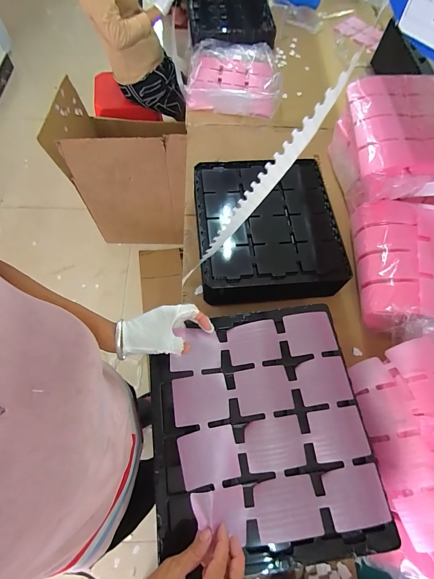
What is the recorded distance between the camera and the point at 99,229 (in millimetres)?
1581

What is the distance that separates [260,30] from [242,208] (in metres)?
1.142

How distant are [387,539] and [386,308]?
406mm

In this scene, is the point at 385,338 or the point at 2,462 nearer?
the point at 2,462

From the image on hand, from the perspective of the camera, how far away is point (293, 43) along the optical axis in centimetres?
128.4

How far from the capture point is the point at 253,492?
0.446 m

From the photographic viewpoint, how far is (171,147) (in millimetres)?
1131

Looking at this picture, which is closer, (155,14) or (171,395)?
(171,395)

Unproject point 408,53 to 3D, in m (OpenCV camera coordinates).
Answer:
(0.667, -0.821, 1.055)

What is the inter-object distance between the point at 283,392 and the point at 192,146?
2.756ft

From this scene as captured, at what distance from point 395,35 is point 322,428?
134.2 centimetres

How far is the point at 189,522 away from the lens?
1.657 feet

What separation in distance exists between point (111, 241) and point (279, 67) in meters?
1.120

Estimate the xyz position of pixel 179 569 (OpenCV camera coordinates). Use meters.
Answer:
(-0.043, 0.320, 0.345)

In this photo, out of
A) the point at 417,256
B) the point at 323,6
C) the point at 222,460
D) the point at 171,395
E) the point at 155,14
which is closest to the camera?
the point at 222,460

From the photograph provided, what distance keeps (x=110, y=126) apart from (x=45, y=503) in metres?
1.567

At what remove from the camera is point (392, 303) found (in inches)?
25.58

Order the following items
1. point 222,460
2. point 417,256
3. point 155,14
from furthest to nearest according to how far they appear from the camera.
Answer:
point 155,14
point 417,256
point 222,460

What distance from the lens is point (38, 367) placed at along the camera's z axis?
26.2 cm

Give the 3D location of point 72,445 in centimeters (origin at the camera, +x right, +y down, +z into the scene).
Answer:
(-12.8, 13.7, 26.7)

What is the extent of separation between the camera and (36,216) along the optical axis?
164.1 centimetres

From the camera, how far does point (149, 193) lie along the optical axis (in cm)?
129.9

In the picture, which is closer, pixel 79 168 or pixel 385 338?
pixel 385 338
